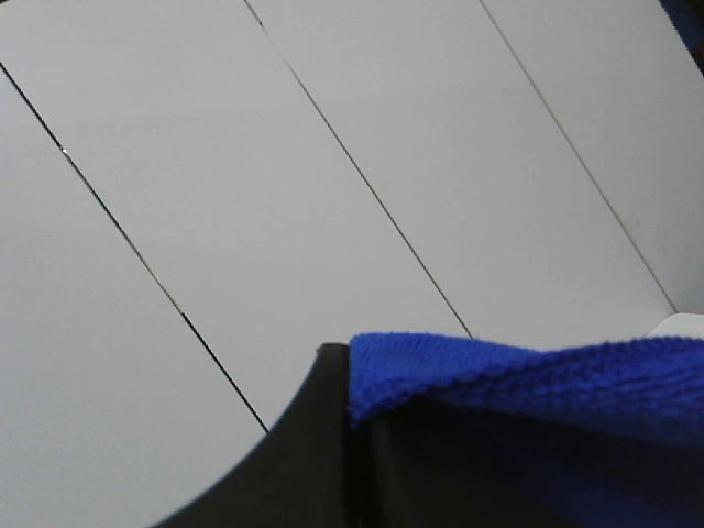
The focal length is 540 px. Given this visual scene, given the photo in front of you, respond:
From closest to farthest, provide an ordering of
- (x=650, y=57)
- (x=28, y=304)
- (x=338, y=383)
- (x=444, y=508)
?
(x=444, y=508)
(x=338, y=383)
(x=28, y=304)
(x=650, y=57)

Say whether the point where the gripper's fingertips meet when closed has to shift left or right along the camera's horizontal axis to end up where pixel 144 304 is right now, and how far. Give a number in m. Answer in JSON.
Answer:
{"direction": "left", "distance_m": 0.177}

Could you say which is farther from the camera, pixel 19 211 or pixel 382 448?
pixel 19 211

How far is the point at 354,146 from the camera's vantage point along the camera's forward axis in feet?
1.902

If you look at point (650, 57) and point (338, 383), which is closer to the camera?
point (338, 383)

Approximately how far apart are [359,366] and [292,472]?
3.3 cm

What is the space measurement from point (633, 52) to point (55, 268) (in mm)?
780

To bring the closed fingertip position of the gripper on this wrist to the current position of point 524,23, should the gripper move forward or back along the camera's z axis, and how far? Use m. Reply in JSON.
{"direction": "forward", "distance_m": 0.583}

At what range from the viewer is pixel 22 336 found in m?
0.427

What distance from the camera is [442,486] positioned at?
0.067 meters

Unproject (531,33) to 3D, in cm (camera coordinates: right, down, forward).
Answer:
(23.5, -26.7, 70.7)

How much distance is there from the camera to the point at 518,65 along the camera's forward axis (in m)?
0.693

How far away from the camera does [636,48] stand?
78.4 cm

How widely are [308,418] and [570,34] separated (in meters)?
0.777

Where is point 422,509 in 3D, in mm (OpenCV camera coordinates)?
(8, 30, 61)

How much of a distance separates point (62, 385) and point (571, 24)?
0.730 metres

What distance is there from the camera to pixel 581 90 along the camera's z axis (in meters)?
0.728

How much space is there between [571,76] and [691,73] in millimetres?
246

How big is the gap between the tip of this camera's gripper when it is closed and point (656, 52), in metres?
0.869

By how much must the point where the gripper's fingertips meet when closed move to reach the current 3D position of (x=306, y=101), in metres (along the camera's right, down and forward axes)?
(-0.045, -0.176, 0.445)

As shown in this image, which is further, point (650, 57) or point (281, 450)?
point (650, 57)

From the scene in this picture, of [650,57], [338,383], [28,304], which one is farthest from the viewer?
[650,57]

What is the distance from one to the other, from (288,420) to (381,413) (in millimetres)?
15

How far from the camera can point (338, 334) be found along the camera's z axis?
535mm

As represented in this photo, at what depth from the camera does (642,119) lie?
76.8cm

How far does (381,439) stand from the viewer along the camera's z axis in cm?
8.0

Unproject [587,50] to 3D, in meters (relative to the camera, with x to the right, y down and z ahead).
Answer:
(0.323, -0.258, 0.743)
